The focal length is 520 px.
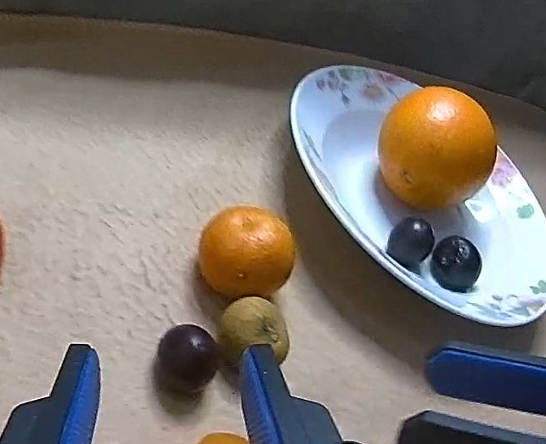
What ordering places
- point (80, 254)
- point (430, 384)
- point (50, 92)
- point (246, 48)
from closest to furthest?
point (430, 384), point (80, 254), point (50, 92), point (246, 48)

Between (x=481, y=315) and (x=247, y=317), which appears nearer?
(x=247, y=317)

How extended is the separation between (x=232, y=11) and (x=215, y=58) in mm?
29

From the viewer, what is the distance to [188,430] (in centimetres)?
16.3

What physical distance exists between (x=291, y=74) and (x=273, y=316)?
17.8 cm

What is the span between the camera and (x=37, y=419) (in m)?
0.082

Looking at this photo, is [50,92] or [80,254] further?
[50,92]

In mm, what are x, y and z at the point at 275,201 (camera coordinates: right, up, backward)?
(1, 10, -247)

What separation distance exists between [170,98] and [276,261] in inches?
4.70

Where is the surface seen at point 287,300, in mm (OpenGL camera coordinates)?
(6, -32, -215)

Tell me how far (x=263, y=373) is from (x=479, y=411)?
159 mm

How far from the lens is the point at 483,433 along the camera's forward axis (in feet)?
0.382

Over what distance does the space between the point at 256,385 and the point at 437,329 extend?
161 millimetres

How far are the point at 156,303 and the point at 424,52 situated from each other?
11.34 inches

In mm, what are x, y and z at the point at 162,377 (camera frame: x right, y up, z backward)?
(-37, -54, -171)

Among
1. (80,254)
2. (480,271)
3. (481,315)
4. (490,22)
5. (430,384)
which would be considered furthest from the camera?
(490,22)

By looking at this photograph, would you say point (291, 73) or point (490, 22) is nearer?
point (291, 73)

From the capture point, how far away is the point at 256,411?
3.87 inches

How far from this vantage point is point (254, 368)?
11.0 cm

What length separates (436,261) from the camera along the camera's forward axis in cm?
25.5

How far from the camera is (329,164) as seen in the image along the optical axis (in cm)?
26.2

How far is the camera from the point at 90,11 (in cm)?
24.4

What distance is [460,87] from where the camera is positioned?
1.336 feet
